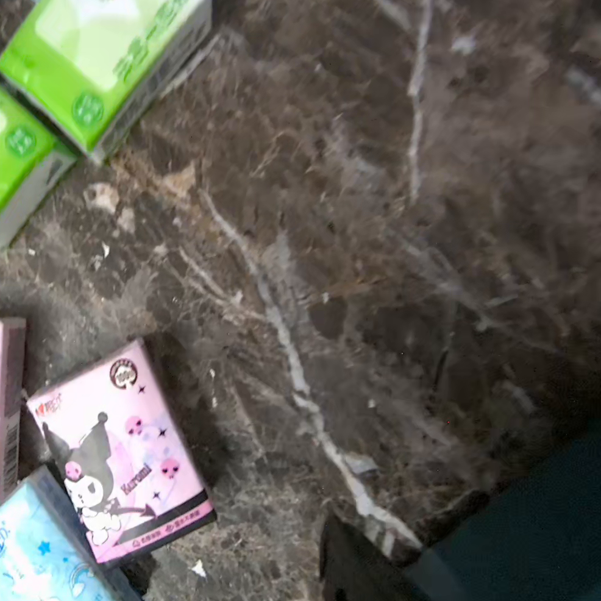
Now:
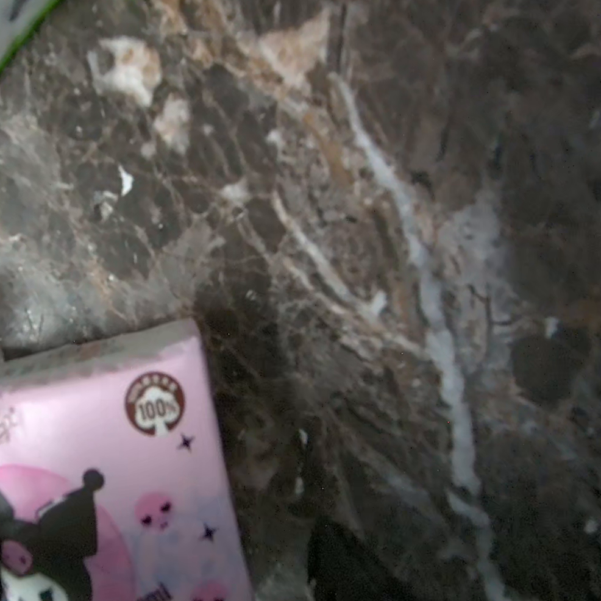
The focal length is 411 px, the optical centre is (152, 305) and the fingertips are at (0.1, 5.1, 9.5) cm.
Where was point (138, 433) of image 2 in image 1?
[118, 389]
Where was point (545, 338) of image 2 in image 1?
[324, 303]
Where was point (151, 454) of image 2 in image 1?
[126, 398]
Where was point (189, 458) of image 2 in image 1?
[144, 397]
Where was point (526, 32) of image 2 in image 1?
[283, 163]
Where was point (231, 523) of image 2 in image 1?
[172, 426]
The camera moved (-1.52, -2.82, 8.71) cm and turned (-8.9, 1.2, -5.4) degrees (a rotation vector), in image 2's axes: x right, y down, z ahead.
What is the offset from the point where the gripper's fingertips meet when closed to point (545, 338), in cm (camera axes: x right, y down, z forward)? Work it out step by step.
Same point in image 1: (324, 303)
Lens distortion: small
With the camera's turn undone = (324, 303) rotated by (8.9, -1.2, 5.4) degrees = (318, 255)
Shift in x = 318 - 545 = -227 px
Pixels from centre = 318 - 152 = 166 px
Depth = (focal length * move right - pixels from centre * move ahead) / shift = (411 * (-1.52) - 166 * 8.71) / (-227) = (-624.72 - 1445.86) / (-227) = -2070.58 / (-227) = 9.1 cm
Right of the camera = (x - centre x) * depth / focal length = (545 - 152) * 9.1 / 411 = 8.7 cm
Down from the camera = (y - centre y) * depth / focal length = (338 - 305) * 9.1 / 411 = 0.7 cm
From the fingertips = (right, down, depth) - fingertips = (8.7, 0.7, 9.1) - (0.1, 5.1, 9.5) = (8.6, -4.4, -0.4) cm
Between the fingers? no
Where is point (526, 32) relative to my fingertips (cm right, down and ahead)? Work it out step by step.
Same point in image 1: (283, 163)
Lens distortion: small
With the camera's turn undone = (283, 163) rotated by (8.9, -1.2, 5.4) degrees = (299, 102)
Shift in x = 299 - 526 = -227 px
Pixels from centre = 299 - 152 = 147 px
Depth = (focal length * move right - pixels from centre * move ahead) / shift = (411 * (-1.52) - 147 * 8.71) / (-227) = (-624.72 - 1280.37) / (-227) = -1905.09 / (-227) = 8.4 cm
Right of the camera: about 7.6 cm
Down from the camera: about -5.2 cm
From the fingertips = (right, down, depth) - fingertips = (7.6, -5.2, 8.4) - (0.1, 5.1, 9.5) = (7.5, -10.3, -1.1) cm
Between the fingers? no
